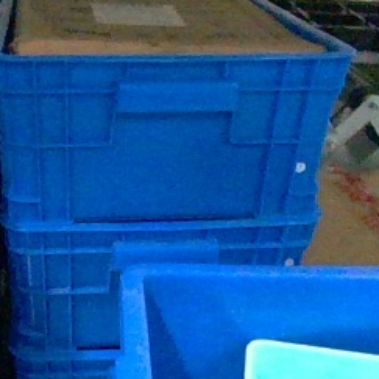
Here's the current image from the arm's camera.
Tell which is farther away: point (206, 11) or point (144, 175).
[a] point (206, 11) [b] point (144, 175)
=> [a] point (206, 11)
Roughly how far is point (206, 11) from point (253, 254) in the actual scene?
[a] 205 mm [b] 140 mm [c] 435 mm [d] 298 mm
=> [d] 298 mm
Depth of point (10, 253) from the viewer?
[a] 600 mm [b] 1917 mm [c] 1072 mm
=> [a] 600 mm
How far is point (322, 117) from point (169, 117)?
[a] 309 mm [b] 146 mm
=> [b] 146 mm
what is distance of point (116, 33) to the camera
[a] 1143 mm [b] 646 mm
=> [b] 646 mm
In this picture, how far from the camera is point (169, 117)?
[a] 1892 mm [b] 1047 mm [c] 3420 mm [d] 579 mm
=> [d] 579 mm
Find the distance between point (253, 254) and the camera.
[a] 2391 mm [b] 1248 mm [c] 340 mm [d] 651 mm
=> [d] 651 mm
